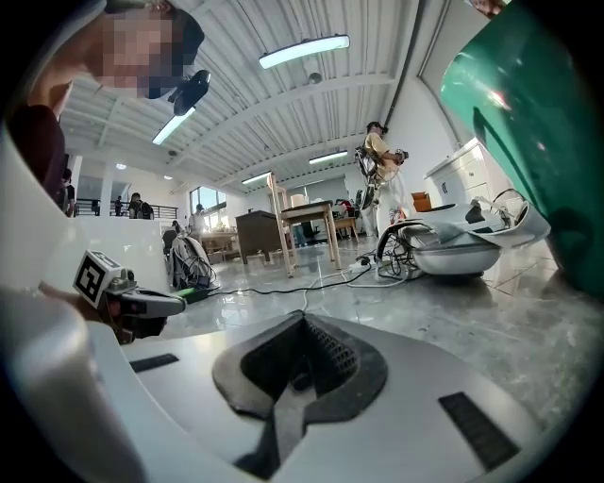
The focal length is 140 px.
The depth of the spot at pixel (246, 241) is 2.09 m.
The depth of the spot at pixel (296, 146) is 3.73 m.
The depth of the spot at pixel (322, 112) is 2.53 m.
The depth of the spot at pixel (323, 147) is 3.69 m.
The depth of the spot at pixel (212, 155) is 3.09 m.
